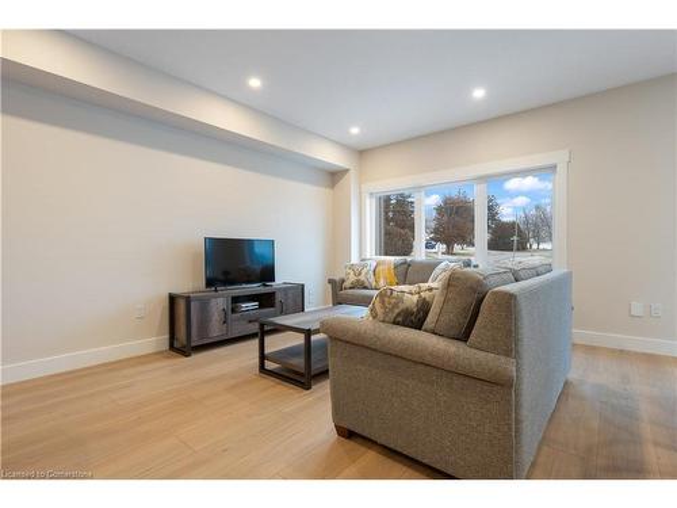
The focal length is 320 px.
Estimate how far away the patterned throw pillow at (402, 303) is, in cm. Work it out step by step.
Opposite edges: (368, 306), (431, 306)
Physical size ≈ 31.0 cm
Size in the image = 431 - 368 = 63 px
Distance = focal length · physical size / size in the image = 320 · 31.0 / 63 = 157.5 cm
